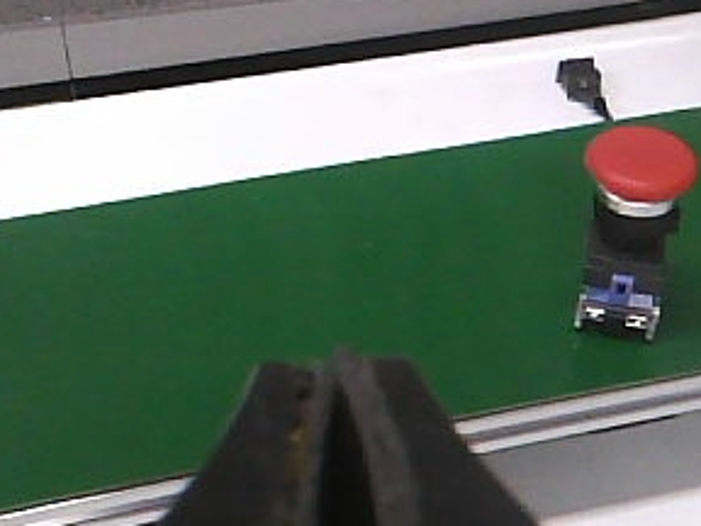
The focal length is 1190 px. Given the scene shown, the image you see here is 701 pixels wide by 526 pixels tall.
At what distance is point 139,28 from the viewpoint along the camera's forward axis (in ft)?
2.183

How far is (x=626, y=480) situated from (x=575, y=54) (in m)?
0.307

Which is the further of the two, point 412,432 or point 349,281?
point 349,281

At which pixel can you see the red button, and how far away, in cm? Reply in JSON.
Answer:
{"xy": [636, 166], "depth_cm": 41.8}

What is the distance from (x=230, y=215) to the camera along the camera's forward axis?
0.508 metres

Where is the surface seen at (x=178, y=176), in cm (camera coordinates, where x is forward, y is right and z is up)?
(63.3, -9.2, 4.6)

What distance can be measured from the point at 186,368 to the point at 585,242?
0.560ft

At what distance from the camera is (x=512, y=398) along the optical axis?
43.4 centimetres

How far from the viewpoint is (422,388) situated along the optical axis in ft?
0.362

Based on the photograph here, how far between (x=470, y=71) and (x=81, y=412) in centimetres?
35.7

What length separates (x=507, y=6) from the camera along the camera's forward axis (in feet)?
2.348

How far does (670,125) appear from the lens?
0.549m

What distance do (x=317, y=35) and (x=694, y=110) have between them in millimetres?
238

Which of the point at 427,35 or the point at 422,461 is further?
the point at 427,35

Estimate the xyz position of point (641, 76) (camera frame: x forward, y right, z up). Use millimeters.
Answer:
(698, 171, 109)

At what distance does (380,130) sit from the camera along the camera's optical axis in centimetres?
66.1

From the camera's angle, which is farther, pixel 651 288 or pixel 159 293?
pixel 159 293

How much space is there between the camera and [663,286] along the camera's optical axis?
1.449 ft
